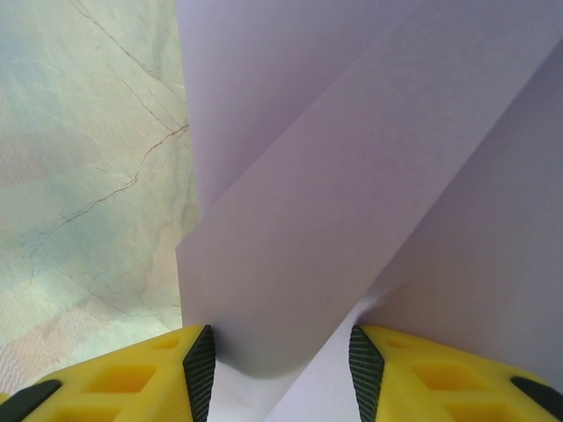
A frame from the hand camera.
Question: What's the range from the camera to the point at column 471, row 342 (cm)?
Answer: 7.6 centimetres

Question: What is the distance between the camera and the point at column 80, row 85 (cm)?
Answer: 11.3 centimetres

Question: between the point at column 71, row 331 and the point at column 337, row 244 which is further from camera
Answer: The point at column 71, row 331

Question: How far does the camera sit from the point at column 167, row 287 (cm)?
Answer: 13.1 centimetres

